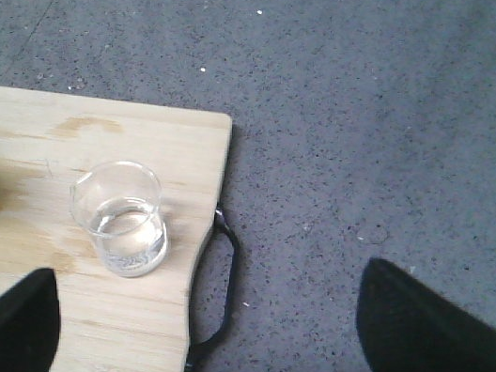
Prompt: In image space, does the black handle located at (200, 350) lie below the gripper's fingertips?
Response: Yes.

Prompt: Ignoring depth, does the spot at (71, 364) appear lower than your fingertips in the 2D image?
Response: Yes.

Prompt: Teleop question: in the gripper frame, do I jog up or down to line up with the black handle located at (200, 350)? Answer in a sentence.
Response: Move down.

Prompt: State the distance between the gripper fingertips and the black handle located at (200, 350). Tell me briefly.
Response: Roughly 16.5 cm.

